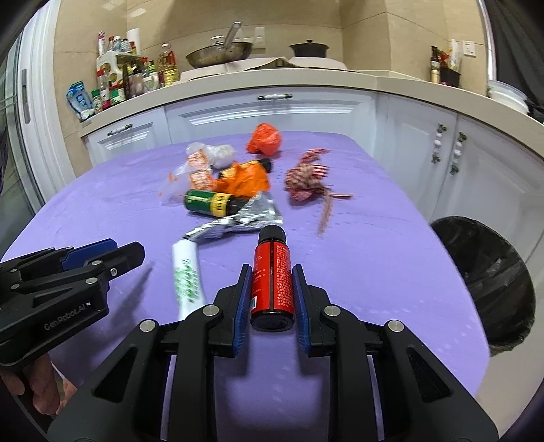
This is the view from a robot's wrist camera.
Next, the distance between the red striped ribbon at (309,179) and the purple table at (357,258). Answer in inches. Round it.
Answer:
Roughly 3 in in a straight line.
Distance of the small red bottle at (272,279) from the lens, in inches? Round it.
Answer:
Approximately 4 in.
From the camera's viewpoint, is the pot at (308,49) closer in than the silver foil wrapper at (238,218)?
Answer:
Nope.
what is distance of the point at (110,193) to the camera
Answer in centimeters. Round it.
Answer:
28 cm from the camera.
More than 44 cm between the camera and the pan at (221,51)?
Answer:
Yep.
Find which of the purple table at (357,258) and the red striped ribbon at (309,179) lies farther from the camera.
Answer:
The farther one is the red striped ribbon.
